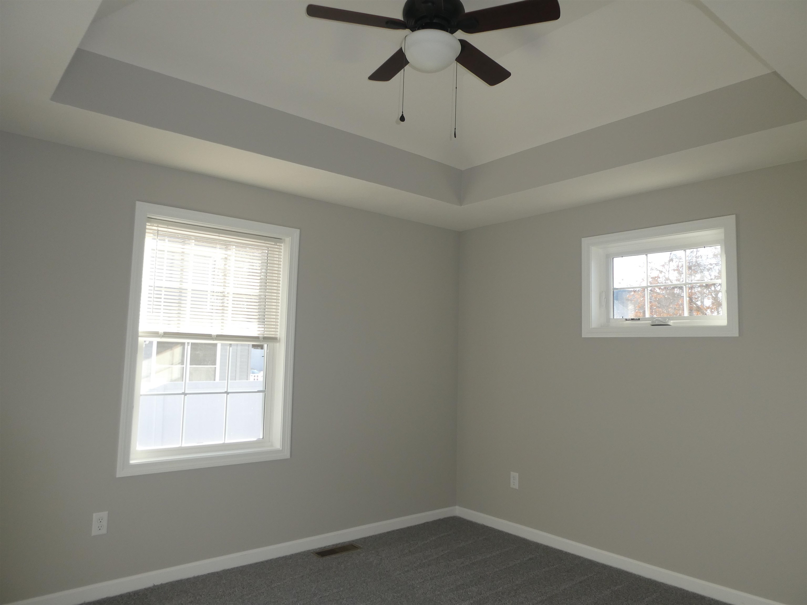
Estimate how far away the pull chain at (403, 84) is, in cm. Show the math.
Opposite edges: (404, 37), (401, 122)
Physical size ≈ 36.3 cm
Apparent size = √((404 - 401)² + (122 - 37)²) = 85 px
Focal length ≈ 560 px
Distance = focal length · physical size / apparent size = 560 · 36.3 / 85 = 239.2 cm
